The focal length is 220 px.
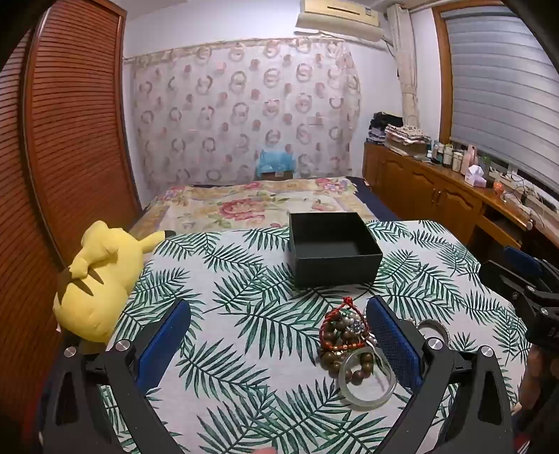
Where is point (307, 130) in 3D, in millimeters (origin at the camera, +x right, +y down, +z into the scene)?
(281, -975, 2024)

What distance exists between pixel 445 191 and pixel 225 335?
1.544 meters

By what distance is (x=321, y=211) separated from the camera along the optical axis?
1.166 m

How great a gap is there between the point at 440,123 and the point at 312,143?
1.318 m

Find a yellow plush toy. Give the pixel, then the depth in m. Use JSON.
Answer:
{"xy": [99, 280], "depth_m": 0.445}

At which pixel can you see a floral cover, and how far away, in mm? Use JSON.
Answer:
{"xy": [254, 202], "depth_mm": 1284}

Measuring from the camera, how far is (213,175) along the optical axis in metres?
2.119

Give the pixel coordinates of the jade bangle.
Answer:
(367, 381)

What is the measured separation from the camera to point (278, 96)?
72.35 inches

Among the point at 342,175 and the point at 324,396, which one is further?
the point at 342,175

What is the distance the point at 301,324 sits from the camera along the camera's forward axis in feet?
0.844

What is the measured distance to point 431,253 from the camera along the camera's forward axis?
14.25 inches

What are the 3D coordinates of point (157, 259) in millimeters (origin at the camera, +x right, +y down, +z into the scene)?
(-234, 61, 366)

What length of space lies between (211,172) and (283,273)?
2001 mm

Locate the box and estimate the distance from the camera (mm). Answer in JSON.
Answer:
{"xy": [334, 249], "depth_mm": 388}

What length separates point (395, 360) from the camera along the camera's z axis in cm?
6.9

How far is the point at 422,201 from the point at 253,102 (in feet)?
5.651

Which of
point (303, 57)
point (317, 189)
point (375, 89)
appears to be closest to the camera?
point (317, 189)

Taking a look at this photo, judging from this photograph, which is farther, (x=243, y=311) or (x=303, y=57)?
(x=303, y=57)

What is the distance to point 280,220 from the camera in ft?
3.553

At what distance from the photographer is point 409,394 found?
15.4 centimetres

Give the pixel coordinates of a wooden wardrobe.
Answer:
(67, 139)
